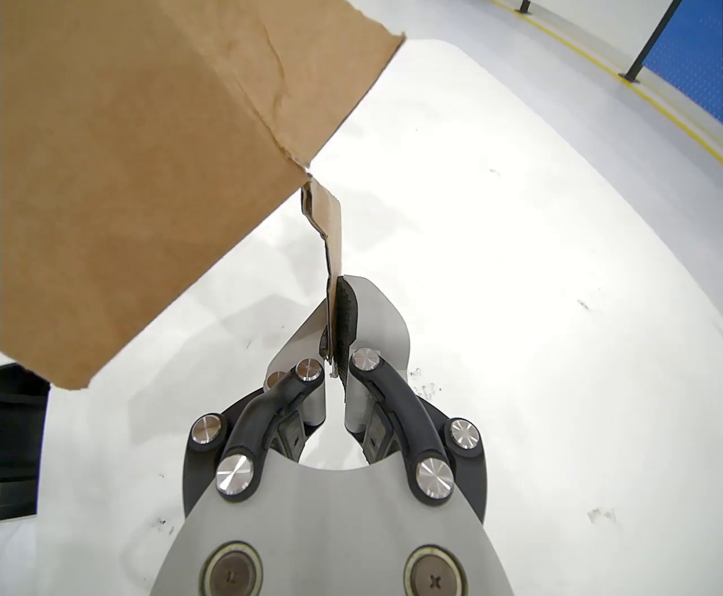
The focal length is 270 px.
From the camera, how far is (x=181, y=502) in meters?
0.171

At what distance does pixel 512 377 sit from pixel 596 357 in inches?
3.13

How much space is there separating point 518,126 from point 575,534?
440 millimetres

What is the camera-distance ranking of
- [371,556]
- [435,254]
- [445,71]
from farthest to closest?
[445,71], [435,254], [371,556]

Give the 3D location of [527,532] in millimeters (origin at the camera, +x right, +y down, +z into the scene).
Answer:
(119, 149, 157)

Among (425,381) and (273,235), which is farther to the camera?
(273,235)

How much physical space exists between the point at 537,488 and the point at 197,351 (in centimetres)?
26.2

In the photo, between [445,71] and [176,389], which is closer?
[176,389]

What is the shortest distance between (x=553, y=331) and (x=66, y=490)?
379 mm

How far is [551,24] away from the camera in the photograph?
1.973 metres

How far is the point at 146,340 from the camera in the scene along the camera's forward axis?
22.3 centimetres

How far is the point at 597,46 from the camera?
183.8 centimetres

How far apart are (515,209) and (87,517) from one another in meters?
0.438

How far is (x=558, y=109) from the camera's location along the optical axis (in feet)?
5.039

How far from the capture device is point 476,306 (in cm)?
23.0

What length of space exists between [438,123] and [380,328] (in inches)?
14.96

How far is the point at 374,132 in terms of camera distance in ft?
1.136

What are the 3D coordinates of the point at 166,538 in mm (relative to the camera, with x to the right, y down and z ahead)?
(-105, 149, 162)

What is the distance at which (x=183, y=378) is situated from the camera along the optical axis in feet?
0.683

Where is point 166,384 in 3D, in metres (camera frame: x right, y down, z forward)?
(-0.130, 0.067, 0.206)

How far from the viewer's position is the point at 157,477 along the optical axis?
0.178 metres

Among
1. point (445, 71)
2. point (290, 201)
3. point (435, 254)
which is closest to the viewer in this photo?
point (435, 254)
